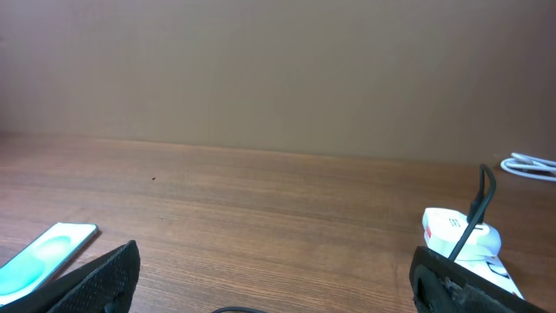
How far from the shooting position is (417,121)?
558 millimetres

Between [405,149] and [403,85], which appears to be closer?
[403,85]

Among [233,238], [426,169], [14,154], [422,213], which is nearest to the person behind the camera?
[233,238]

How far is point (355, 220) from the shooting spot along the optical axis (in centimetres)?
41.4

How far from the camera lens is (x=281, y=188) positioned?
50.1 centimetres

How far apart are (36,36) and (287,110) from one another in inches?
24.90

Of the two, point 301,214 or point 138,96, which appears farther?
point 138,96

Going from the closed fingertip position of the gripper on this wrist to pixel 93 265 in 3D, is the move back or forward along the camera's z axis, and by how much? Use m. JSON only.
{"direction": "back", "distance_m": 0.020}

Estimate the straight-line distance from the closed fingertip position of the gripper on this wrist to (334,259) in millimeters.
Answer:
276

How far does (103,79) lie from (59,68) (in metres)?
0.125

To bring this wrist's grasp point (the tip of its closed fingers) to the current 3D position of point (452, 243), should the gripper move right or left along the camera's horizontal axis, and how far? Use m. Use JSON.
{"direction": "right", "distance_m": 0.189}

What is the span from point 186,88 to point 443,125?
54.9 centimetres

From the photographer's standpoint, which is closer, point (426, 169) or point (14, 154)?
point (426, 169)

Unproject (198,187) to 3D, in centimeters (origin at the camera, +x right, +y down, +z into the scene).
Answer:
(-13.9, 5.7, 51.0)

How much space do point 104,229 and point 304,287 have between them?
298 millimetres

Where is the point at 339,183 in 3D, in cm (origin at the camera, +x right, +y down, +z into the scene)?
(11.6, 5.0, 51.3)

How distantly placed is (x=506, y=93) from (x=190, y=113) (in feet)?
2.091

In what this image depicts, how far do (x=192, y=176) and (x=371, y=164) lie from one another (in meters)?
0.360

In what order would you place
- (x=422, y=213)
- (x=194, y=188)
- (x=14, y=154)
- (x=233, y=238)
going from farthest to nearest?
(x=14, y=154)
(x=194, y=188)
(x=422, y=213)
(x=233, y=238)

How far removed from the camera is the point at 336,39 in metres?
0.530

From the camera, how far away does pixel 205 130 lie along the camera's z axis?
675 mm

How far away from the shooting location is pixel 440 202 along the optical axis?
45.2 centimetres

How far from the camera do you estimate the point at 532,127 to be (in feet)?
1.695

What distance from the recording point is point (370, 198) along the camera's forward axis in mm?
467

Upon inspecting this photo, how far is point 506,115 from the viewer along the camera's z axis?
51.8 centimetres

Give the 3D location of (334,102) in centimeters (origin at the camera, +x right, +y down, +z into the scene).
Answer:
(12.1, -11.0, 58.0)

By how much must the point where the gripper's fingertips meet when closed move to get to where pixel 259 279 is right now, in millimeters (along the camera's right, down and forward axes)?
(-18, 106, 224)
